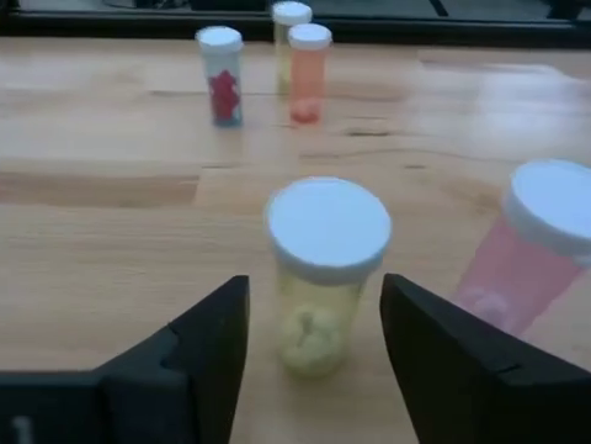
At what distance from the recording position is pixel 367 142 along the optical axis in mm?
289

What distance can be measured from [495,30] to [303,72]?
0.24 meters

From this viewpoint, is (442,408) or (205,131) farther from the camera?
(205,131)

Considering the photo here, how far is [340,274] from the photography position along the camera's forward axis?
8.1 centimetres

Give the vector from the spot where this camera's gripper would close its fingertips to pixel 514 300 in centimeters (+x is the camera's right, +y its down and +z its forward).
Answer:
(5.6, 0.3, 0.4)

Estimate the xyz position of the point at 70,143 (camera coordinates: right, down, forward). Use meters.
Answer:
(-0.159, -0.055, 0.272)

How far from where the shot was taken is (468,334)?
7.1 centimetres

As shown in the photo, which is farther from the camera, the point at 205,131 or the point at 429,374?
the point at 205,131

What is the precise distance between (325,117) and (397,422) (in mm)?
220

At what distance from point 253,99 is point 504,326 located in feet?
0.85

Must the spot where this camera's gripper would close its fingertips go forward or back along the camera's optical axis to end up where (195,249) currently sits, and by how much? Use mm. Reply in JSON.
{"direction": "forward", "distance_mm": 104}

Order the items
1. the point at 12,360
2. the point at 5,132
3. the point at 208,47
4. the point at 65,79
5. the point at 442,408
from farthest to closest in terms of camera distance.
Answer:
the point at 65,79 > the point at 5,132 > the point at 208,47 > the point at 12,360 > the point at 442,408

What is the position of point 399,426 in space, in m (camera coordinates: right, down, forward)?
(0.041, 0.080, 0.158)

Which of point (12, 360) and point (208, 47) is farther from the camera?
point (208, 47)

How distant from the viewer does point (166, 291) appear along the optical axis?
0.638ft

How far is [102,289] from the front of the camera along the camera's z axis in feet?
0.63

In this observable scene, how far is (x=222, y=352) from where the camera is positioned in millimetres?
75

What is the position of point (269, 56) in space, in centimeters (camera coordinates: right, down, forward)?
(-2.6, -15.8, 37.9)

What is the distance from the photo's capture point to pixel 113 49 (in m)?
0.38

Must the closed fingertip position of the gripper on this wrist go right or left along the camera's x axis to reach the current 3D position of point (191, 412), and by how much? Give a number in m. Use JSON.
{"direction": "left", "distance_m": 0.021}

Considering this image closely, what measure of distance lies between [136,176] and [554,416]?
0.25 metres

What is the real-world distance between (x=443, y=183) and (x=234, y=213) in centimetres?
13.6

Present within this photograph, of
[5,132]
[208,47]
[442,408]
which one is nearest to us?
[442,408]

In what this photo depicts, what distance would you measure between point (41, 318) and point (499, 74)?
400mm

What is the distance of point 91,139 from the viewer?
27.7 cm

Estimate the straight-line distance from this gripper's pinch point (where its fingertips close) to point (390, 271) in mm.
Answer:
111

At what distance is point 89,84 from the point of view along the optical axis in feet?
1.08
